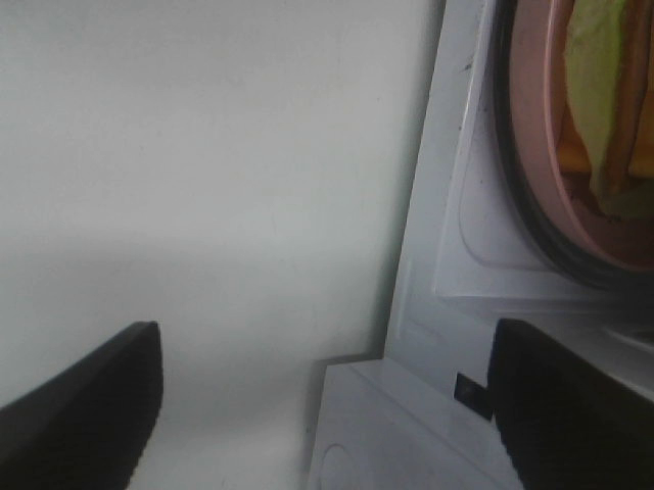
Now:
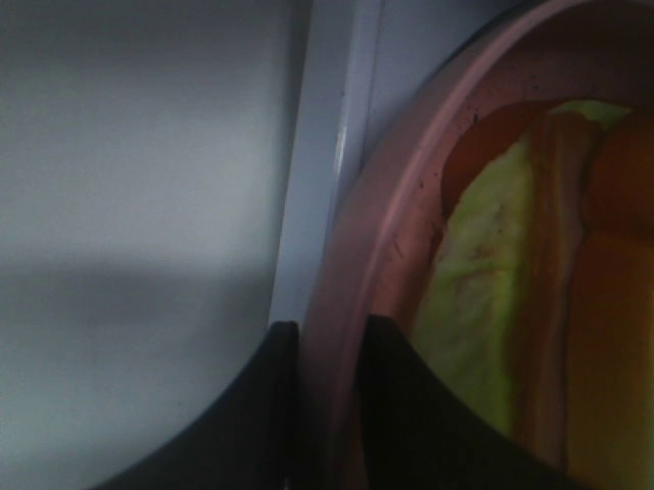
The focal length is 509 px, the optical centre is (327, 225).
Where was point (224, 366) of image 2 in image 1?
[401, 70]
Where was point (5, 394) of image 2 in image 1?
[296, 54]
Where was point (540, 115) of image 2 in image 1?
out of view
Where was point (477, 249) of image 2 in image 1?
out of view
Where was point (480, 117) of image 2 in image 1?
out of view
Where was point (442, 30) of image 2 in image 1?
out of view
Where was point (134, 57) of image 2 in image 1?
out of view
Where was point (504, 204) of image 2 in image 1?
out of view
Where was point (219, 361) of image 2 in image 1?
[399, 65]
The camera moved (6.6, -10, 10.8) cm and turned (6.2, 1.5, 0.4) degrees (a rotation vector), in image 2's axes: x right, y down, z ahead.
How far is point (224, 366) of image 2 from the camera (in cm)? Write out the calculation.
In image 1: (401, 70)
Lens distortion: small
Corrected for the turn = (401, 70) rotated by (-6.2, -1.5, -0.4) degrees = (385, 128)
Parallax in y = 128 - 366 = -238 px
Pixels from centre = 128 - 225 = -97 px
Depth = (focal length * move down - pixels from centre * move ahead) / parallax = (509 * (-10) - (-97) * 10.8) / (-238) = (-5090 - (-1047.6)) / (-238) = -4042.4 / (-238) = 17.0 cm
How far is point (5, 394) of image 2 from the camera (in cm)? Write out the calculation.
In image 1: (296, 54)
Lens distortion: small
Corrected for the turn = (296, 54) rotated by (-6.2, -1.5, -0.4) degrees = (283, 113)
Parallax in y = 113 - 394 = -281 px
Pixels from centre = 113 - 225 = -112 px
Depth = (focal length * move down - pixels from centre * move ahead) / parallax = (509 * (-10) - (-112) * 10.8) / (-281) = (-5090 - (-1209.6)) / (-281) = -3880.4 / (-281) = 13.8 cm
